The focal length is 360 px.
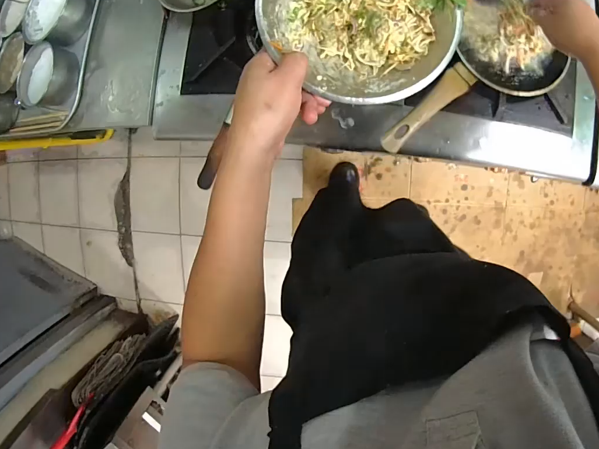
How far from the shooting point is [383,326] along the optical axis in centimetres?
26.4

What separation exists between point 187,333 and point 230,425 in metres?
0.116

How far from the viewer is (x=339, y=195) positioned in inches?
29.89

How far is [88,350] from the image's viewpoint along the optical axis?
42.43 inches

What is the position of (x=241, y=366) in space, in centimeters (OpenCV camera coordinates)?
(-6.4, 14.2, 34.5)

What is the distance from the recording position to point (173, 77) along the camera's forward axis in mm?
537

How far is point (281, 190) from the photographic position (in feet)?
4.356

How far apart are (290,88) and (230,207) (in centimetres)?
11.6

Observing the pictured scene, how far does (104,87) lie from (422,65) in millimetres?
537

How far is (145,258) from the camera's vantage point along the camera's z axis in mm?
1444

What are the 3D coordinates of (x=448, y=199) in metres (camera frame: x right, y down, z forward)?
(0.538, -0.092, 1.224)

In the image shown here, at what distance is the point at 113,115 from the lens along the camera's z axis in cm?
55.6

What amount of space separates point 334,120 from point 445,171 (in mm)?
841

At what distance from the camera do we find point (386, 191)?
1242 millimetres

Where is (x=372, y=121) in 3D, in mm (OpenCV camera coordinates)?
(107, -156, 521)

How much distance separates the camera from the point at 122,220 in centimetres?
139.8
